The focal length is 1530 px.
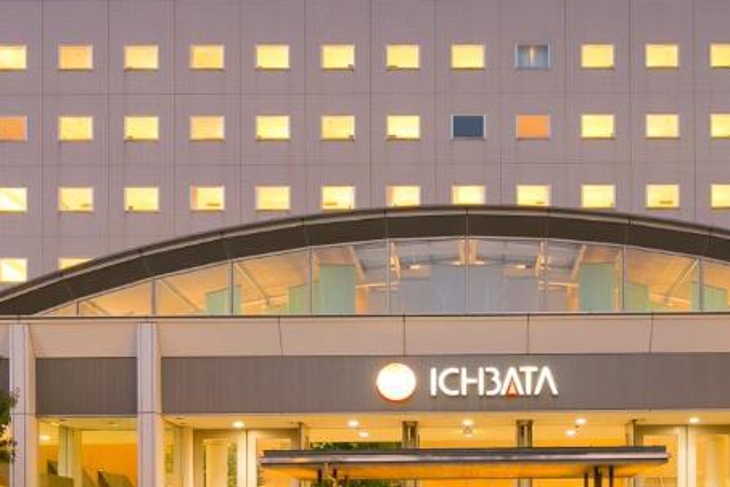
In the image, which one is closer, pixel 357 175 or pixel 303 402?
pixel 303 402

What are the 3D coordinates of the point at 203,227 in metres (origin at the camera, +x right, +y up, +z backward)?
(-6.35, 0.63, -60.70)

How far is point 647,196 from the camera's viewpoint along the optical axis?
6054 cm

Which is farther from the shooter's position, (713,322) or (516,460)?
(713,322)

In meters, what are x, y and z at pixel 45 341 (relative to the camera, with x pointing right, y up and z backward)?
(-5.90, -1.82, -28.64)

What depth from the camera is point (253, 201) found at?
60972 mm

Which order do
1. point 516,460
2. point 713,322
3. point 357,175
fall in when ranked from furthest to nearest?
point 357,175 > point 713,322 > point 516,460

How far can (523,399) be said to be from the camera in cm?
2828

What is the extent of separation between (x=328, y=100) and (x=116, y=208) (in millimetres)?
9441

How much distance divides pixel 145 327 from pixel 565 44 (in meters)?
36.4

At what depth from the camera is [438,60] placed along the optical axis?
202 feet

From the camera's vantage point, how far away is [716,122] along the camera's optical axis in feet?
200

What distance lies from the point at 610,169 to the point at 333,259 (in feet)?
108

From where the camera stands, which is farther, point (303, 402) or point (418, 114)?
point (418, 114)

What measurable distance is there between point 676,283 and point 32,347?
12.2 metres

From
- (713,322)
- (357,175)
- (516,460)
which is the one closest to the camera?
(516,460)

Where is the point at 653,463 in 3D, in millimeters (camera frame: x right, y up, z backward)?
(4044, -3087, -21299)

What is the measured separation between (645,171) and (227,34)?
1753 centimetres

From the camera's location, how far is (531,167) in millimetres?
60755

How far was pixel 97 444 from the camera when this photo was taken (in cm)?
3071

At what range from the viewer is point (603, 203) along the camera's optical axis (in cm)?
6089

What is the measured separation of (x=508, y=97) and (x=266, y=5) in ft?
34.0

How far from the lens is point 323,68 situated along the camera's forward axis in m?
61.4
